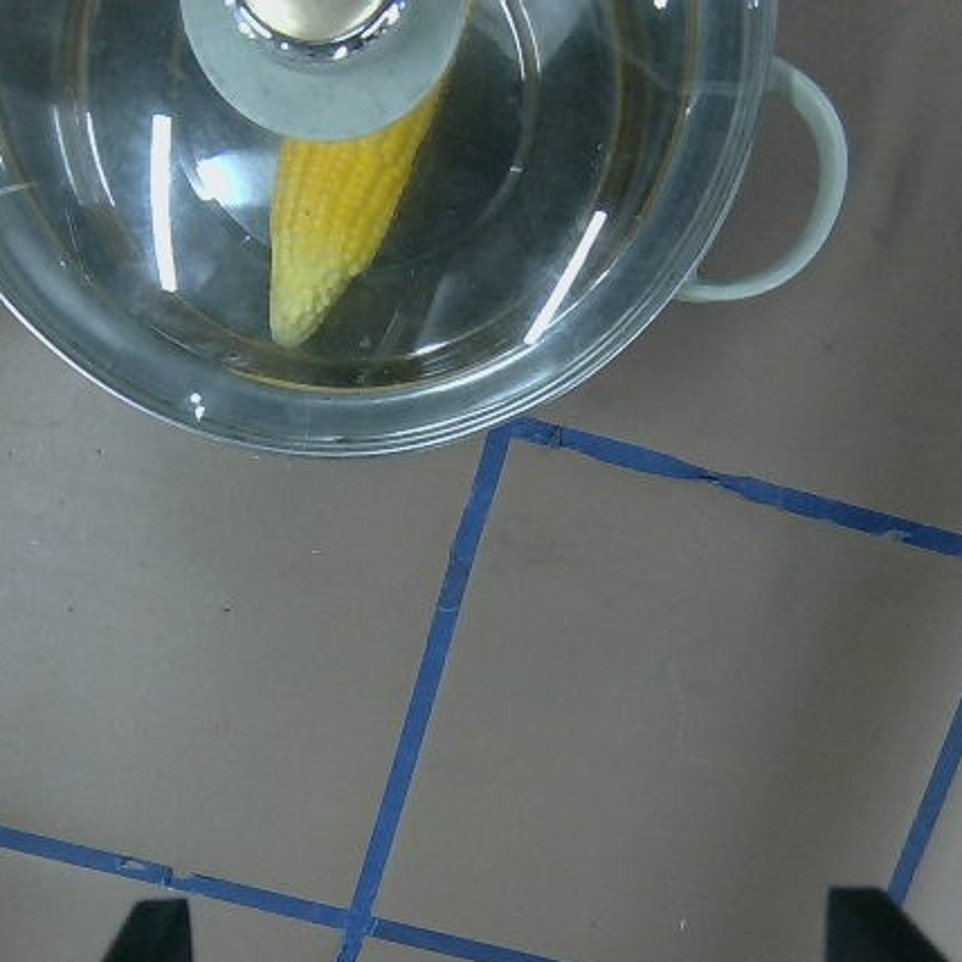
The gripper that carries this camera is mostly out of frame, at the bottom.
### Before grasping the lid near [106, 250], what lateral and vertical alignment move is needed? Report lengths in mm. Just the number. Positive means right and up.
(-115, 130)

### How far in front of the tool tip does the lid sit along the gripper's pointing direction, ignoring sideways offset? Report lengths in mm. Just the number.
191

